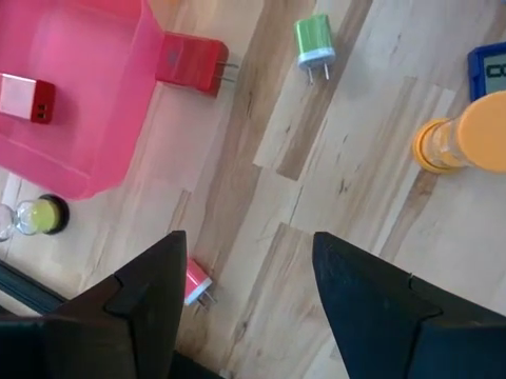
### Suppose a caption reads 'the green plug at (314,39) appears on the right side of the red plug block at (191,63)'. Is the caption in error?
no

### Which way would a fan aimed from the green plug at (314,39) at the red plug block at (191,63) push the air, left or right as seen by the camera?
left

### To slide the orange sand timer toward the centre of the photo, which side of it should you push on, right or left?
right

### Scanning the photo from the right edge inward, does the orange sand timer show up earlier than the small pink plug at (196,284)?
yes

